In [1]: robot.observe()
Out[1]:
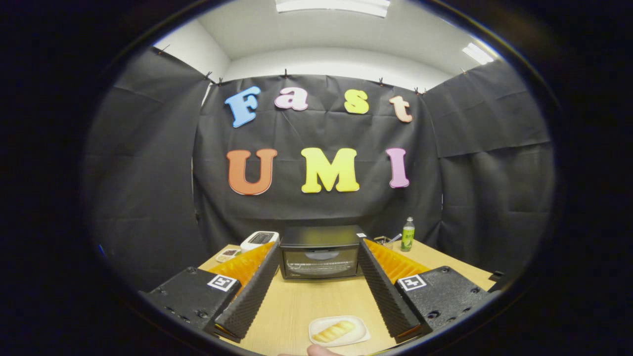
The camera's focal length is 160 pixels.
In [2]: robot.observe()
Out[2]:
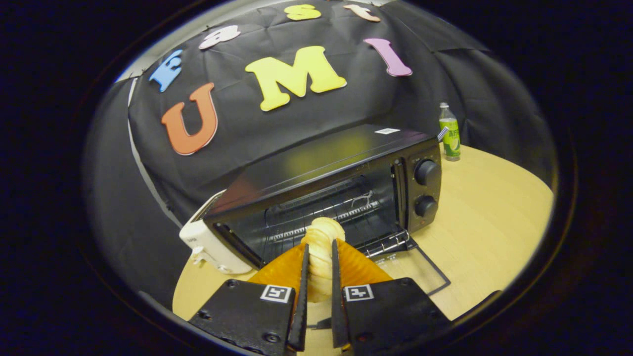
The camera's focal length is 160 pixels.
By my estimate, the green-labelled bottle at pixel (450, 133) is 33.0 cm from the camera.
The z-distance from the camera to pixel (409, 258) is 19.5 cm.
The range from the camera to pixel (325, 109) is 52.4 cm.
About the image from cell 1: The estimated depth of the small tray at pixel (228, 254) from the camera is 62.8 cm.
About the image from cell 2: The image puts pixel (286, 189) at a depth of 15.3 cm.
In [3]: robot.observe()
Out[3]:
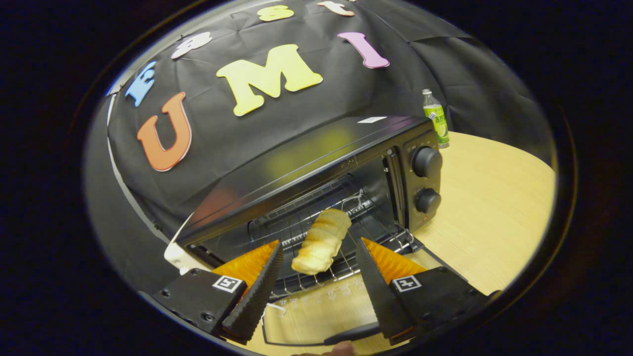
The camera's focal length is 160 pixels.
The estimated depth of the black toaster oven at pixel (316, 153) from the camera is 15.8 cm.
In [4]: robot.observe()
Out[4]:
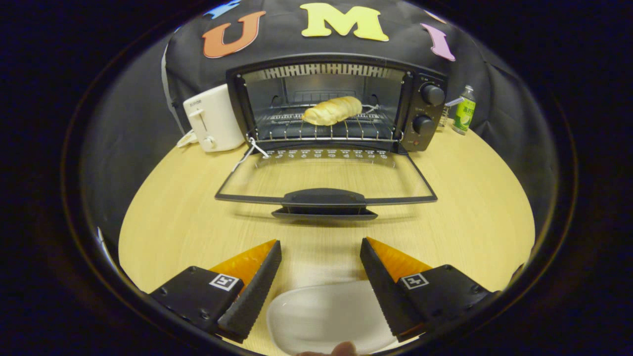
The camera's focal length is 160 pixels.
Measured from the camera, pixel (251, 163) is 25.3 cm away.
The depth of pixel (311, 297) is 11.0 cm.
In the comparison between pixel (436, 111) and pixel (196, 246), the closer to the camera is pixel (196, 246).
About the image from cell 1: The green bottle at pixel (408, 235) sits 66.6 cm from the camera.
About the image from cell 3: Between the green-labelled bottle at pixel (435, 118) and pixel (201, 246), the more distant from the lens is the green-labelled bottle at pixel (435, 118).
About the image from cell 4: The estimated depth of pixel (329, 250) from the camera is 15.0 cm.
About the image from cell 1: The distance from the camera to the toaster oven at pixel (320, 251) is 46.4 cm.
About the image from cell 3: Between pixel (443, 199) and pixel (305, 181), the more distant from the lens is pixel (443, 199).
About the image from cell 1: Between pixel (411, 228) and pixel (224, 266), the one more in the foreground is pixel (224, 266).
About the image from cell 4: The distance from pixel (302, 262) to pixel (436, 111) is 29.0 cm.
